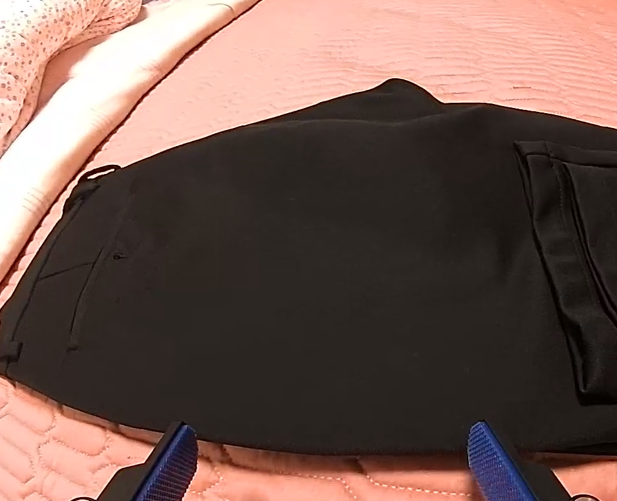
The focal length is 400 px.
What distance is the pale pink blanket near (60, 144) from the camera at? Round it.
43cm
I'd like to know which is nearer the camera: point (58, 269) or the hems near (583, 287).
The hems near (583, 287)
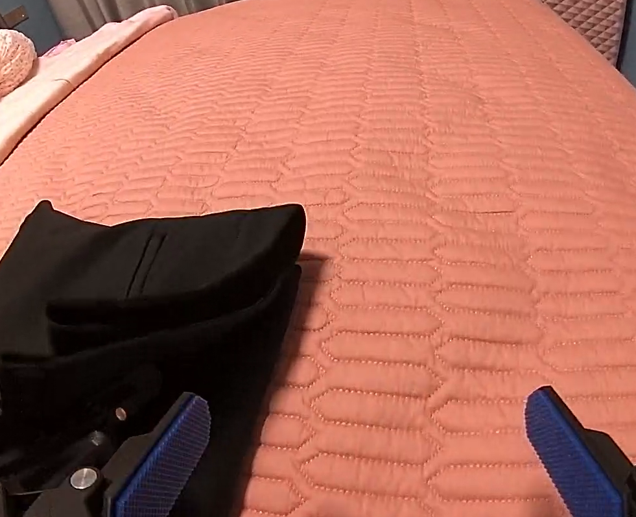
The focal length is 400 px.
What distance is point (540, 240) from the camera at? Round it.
27cm
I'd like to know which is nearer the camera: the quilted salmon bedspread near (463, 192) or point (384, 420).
Point (384, 420)
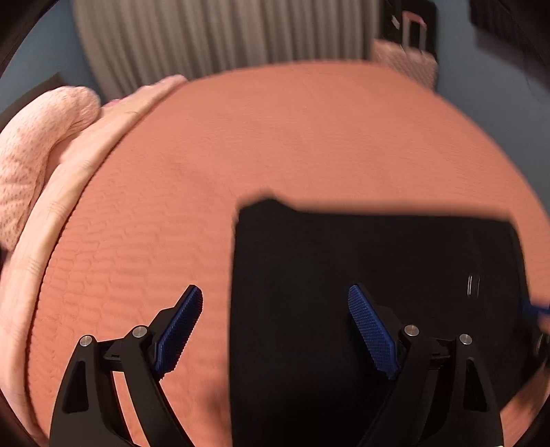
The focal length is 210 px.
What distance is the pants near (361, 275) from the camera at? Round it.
16cm
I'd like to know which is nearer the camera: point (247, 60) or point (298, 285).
Point (298, 285)
